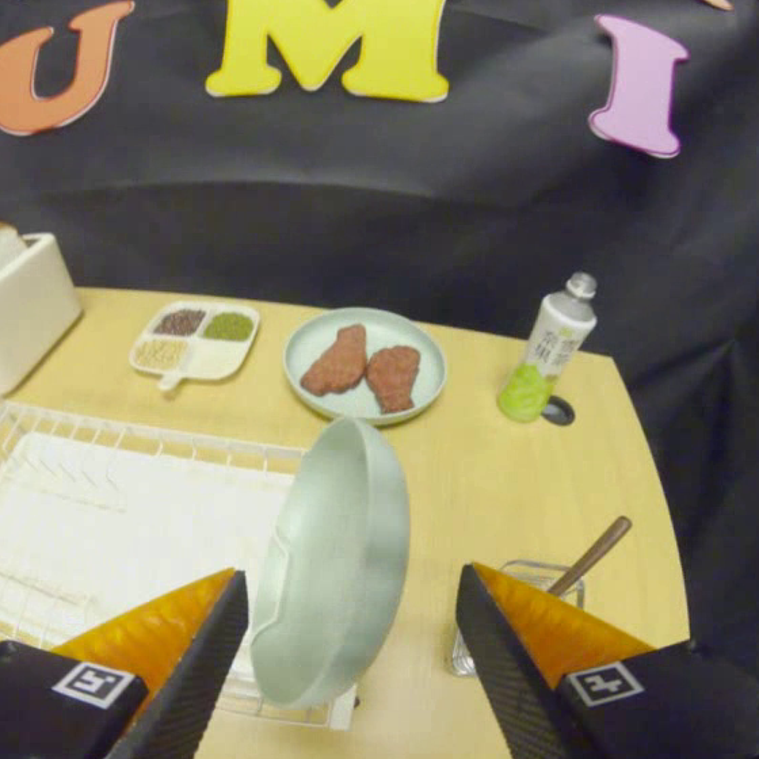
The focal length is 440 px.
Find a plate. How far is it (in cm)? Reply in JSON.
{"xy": [389, 325], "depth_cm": 63.0}
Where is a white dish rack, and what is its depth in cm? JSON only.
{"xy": [100, 508], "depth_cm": 38.2}
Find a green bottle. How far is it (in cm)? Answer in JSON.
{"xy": [564, 325], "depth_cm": 42.3}
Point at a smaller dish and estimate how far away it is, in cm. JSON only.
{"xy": [197, 339], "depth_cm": 57.9}
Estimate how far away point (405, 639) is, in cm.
34.2
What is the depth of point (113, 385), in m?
0.520
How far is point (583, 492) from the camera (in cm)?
46.9
